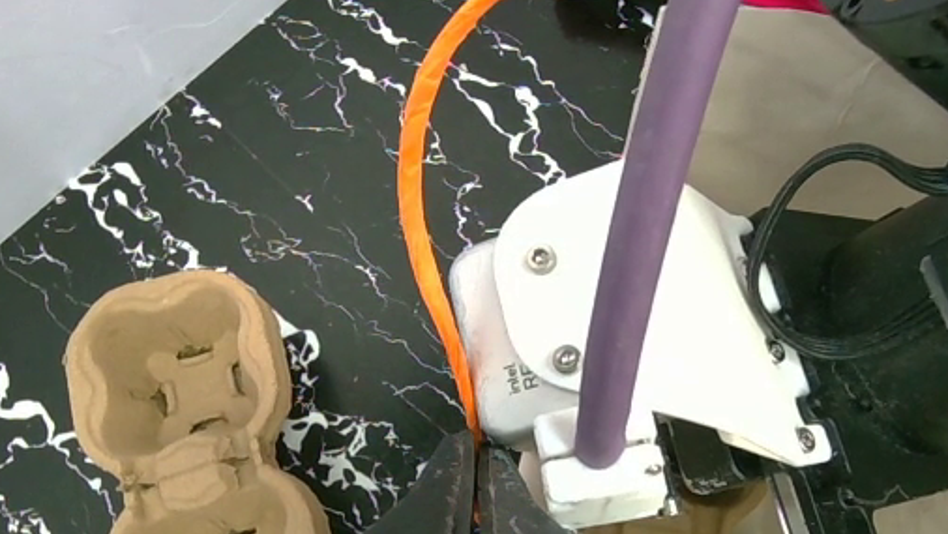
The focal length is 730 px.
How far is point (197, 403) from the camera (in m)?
0.41
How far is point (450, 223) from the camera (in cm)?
46.3
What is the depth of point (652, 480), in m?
0.12
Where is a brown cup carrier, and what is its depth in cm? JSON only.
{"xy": [175, 358], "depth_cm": 41.7}
